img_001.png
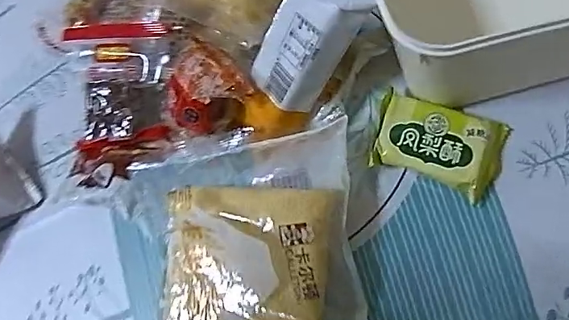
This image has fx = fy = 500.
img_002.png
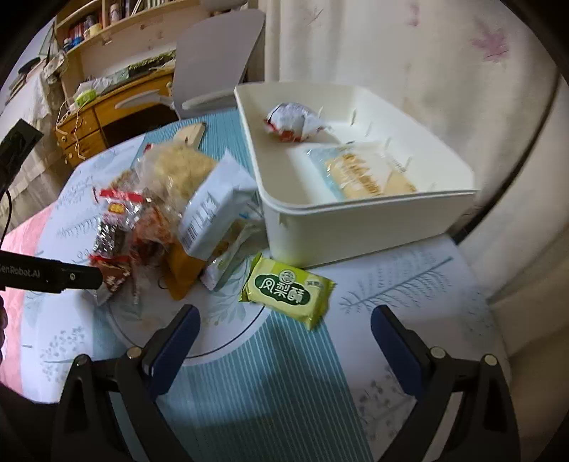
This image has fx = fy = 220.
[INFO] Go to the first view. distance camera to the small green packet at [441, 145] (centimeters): 26
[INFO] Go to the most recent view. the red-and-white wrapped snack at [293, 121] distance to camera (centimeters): 29
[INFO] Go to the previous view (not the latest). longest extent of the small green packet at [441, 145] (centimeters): 7
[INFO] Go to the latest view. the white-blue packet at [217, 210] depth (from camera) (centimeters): 15
